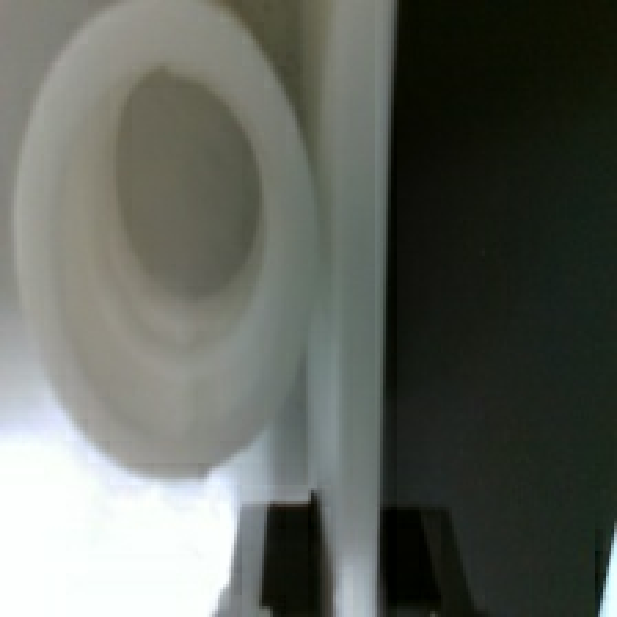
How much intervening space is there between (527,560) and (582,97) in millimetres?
70

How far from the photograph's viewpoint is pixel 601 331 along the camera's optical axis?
0.357ft

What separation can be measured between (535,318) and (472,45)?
1.61 inches

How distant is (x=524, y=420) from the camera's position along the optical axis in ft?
0.360

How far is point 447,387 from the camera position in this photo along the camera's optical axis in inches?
4.07

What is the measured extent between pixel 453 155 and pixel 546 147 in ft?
0.072

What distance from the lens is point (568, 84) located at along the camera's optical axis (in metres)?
0.093

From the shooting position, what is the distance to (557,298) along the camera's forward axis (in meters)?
0.104

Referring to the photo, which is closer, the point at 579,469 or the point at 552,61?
the point at 552,61

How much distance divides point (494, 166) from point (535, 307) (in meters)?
0.024

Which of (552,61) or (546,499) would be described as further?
(546,499)

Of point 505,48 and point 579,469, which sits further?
point 579,469

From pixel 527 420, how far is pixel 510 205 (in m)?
0.033

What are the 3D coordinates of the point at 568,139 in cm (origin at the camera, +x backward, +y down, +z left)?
(-9.6, -2.0, -5.6)

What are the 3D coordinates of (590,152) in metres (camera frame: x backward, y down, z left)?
(-0.098, -0.019, -0.062)

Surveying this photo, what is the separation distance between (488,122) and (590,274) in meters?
0.037

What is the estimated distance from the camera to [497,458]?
0.363 ft

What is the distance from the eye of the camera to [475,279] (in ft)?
0.323

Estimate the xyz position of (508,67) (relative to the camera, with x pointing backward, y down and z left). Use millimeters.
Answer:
(-90, -27, -40)

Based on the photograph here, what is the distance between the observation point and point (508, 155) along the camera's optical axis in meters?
0.094

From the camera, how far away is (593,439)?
116 millimetres
